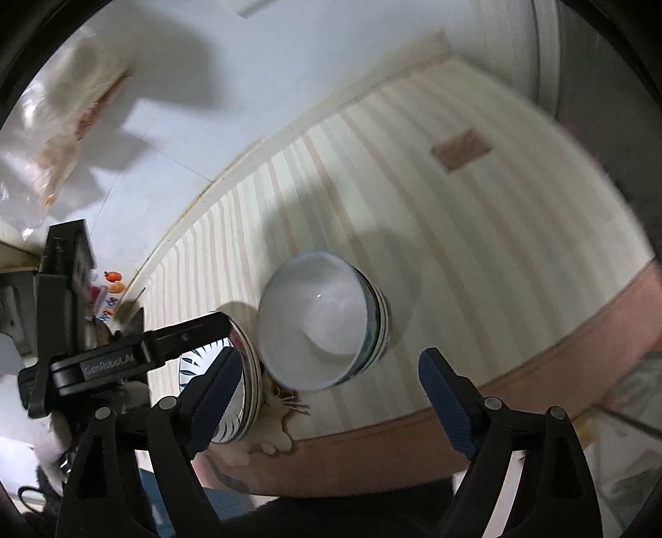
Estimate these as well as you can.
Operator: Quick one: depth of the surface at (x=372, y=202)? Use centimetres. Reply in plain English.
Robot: Somewhere near 31.3 cm.
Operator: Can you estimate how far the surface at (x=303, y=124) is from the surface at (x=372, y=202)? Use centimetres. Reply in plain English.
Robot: approx 22.8 cm
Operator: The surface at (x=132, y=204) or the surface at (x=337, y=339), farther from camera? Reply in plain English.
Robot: The more distant is the surface at (x=132, y=204).
